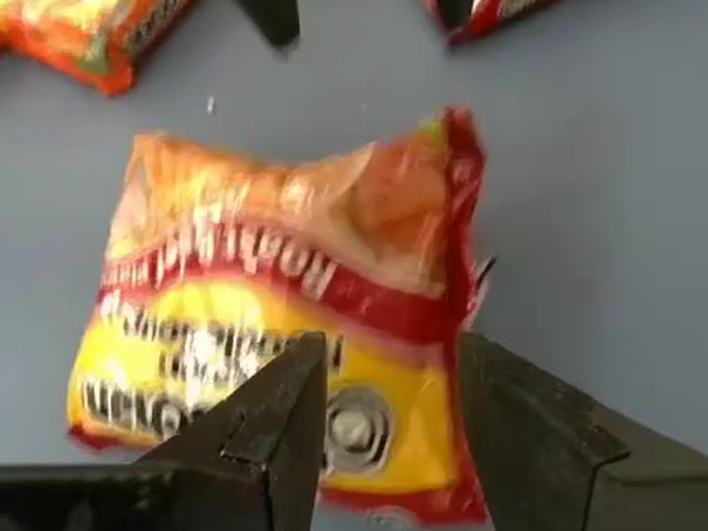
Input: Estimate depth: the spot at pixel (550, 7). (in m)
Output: Around 0.215 metres.
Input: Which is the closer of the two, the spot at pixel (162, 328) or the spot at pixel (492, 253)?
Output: The spot at pixel (162, 328).
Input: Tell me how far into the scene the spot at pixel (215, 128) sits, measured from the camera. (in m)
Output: Around 0.233 metres.
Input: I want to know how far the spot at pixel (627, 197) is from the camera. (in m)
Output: Around 0.176 metres.
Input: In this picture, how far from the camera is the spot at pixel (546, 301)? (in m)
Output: Around 0.168 metres.
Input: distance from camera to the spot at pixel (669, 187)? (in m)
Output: Around 0.173 metres.
